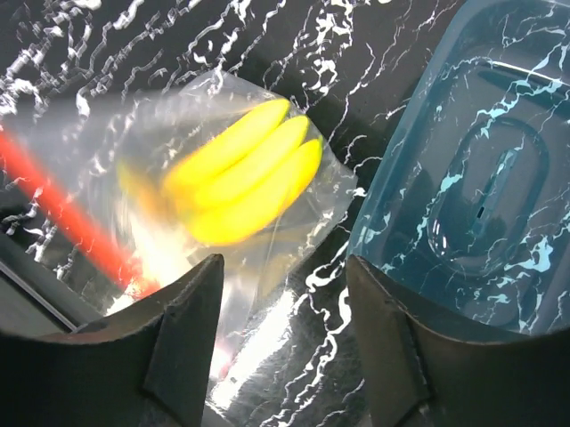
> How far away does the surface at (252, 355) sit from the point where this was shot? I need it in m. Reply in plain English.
I'd say 0.381 m.
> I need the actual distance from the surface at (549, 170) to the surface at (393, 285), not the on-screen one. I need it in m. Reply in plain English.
Just about 0.383 m.
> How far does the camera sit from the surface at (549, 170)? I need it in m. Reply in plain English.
Depth: 0.381 m.
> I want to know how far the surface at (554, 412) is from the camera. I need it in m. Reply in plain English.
It's roughly 0.039 m from the lens.
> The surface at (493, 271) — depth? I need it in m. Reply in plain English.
Depth: 0.375 m.
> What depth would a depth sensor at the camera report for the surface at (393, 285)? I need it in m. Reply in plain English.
The depth is 0.105 m.
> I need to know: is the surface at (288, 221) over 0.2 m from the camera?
Yes
